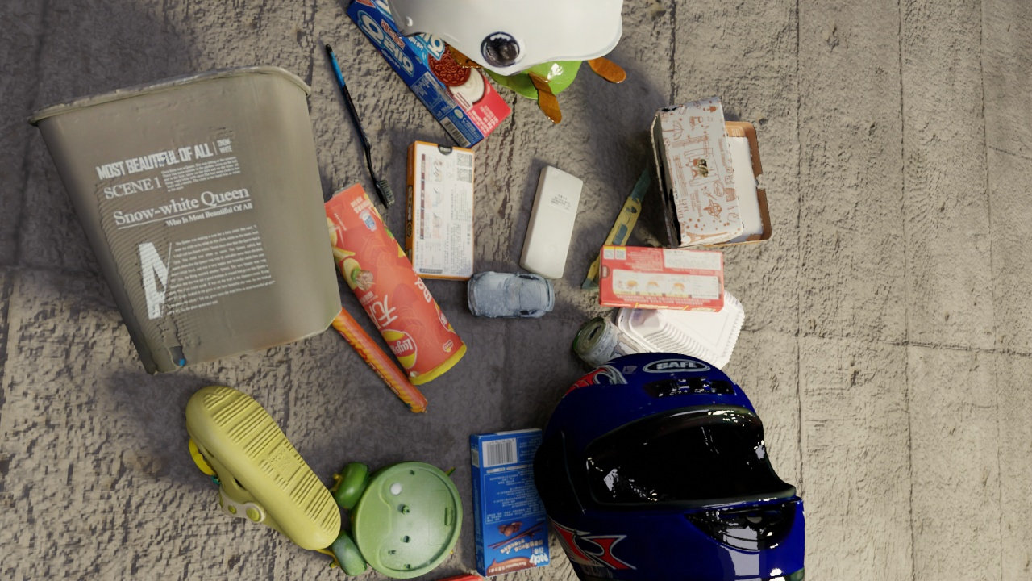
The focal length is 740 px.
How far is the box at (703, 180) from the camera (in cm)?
99.8
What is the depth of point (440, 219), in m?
0.83
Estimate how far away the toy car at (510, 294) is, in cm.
86.2
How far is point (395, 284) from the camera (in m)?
0.75
